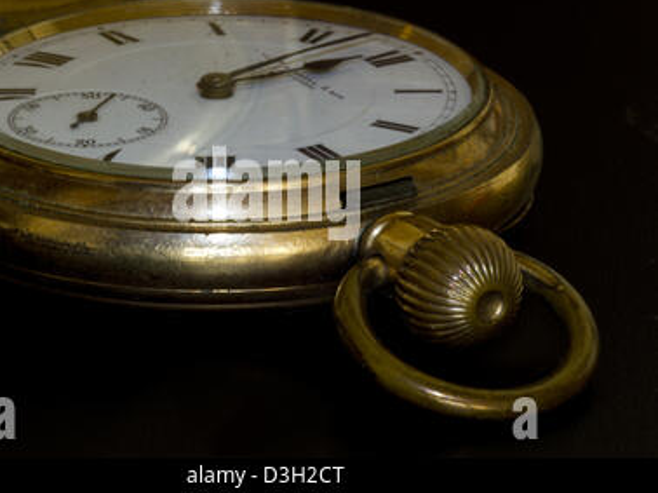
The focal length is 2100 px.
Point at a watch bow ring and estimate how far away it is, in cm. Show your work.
Location: (456, 310)
Endpoints: (352, 269), (592, 366)
Apparent size = √((592 - 352)² + (366 - 269)²) = 259 px
Actual size ≈ 1.8 cm
Depth = focal length × actual size / apparent size = 2100 × 1.8 / 259 = 14.6 cm
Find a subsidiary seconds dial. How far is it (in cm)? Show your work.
Location: (87, 119)
Endpoints: (7, 121), (167, 119)
Apparent size = √((167 - 7)² + (121 - 119)²) = 160 px
Actual size ≈ 1.3 cm
Depth = focal length × actual size / apparent size = 2100 × 1.3 / 160 = 17.1 cm
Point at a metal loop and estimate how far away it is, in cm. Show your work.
Location: (474, 396)
Endpoints: (345, 340), (596, 354)
Apparent size = √((596 - 345)² + (354 - 340)²) = 251 px
Actual size ≈ 1.7 cm
Depth = focal length × actual size / apparent size = 2100 × 1.7 / 251 = 14.2 cm
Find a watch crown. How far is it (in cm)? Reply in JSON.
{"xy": [458, 284], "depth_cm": 14.4}
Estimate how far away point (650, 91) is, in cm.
19.8
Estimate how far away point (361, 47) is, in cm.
18.5
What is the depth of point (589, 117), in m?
0.193
